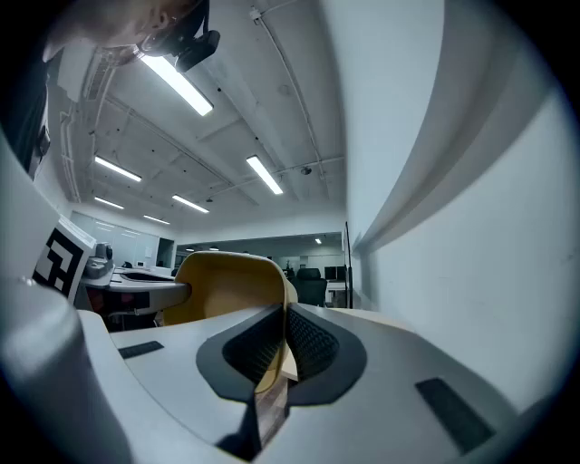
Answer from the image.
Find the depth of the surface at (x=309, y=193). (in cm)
Approximately 384.4 centimetres.
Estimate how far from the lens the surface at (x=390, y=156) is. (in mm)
Approximately 519 millimetres.
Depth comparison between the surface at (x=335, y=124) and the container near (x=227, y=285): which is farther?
I'd go with the surface at (x=335, y=124).
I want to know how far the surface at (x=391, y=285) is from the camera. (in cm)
Estimated at 94.5 centimetres.
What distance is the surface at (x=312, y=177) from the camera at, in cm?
It's roughly 314.0 centimetres from the lens.
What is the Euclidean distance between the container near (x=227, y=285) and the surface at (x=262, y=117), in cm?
248.4 centimetres or so.
